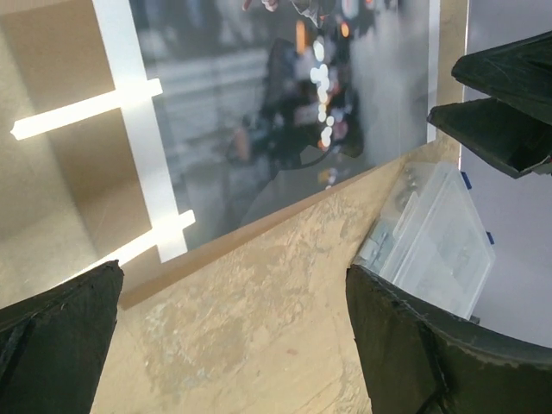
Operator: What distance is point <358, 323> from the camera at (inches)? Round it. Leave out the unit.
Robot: 5
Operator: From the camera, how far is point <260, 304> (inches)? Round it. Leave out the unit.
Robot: 11
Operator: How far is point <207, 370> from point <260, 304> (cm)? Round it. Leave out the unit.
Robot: 6
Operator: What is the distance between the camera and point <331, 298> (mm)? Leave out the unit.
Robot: 328
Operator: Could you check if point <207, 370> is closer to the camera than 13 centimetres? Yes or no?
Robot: no
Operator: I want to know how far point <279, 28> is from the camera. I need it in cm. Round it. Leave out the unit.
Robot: 23
